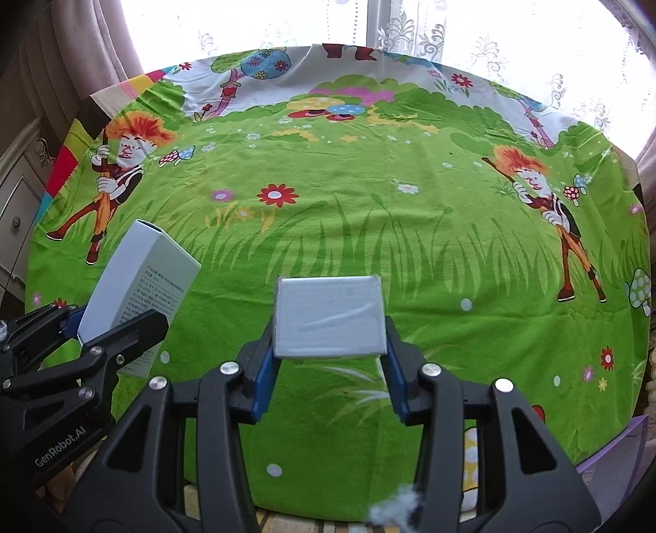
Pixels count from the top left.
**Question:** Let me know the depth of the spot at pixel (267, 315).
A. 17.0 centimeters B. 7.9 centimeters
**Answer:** A

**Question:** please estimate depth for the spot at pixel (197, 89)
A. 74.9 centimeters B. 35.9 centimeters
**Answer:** B

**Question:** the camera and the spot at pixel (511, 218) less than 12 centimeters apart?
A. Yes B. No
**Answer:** B

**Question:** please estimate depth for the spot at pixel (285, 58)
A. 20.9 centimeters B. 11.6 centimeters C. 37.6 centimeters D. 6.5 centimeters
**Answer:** C

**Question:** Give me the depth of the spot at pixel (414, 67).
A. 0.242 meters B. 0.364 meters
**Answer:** B

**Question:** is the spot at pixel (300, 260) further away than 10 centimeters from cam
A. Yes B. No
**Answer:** A

